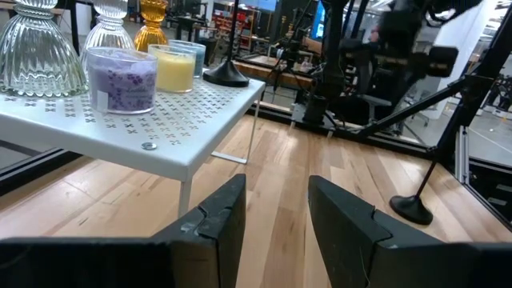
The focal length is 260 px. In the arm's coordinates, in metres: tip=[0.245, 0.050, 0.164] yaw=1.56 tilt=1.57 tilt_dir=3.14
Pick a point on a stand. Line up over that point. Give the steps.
Stand: at (178, 142)
Going straight down, the gripper lands: below the picture
Offset right in the picture ≈ -0.066 m
Offset up in the picture ≈ 0.079 m
Picture right, in the arm's axes = (cos(yaw), sin(yaw)) = (cos(1.56), sin(1.56)) = (0.011, 1.000)
Picture up, in the arm's axes = (-sin(yaw), cos(yaw)) = (-1.000, 0.011)
Move = offset right · picture right + offset up · picture up = -0.066 · (0.011, 1.000) + 0.079 · (-1.000, 0.011) = (-0.080, -0.065) m
Goal = tip + move = (0.245, 0.050) + (-0.080, -0.065) = (0.165, -0.015) m
Distance to move = √((-0.080)² + (-0.065)²) = 0.103 m
Lined up already (within 0.02 m)? 0.103 ≥ 0.02, so no
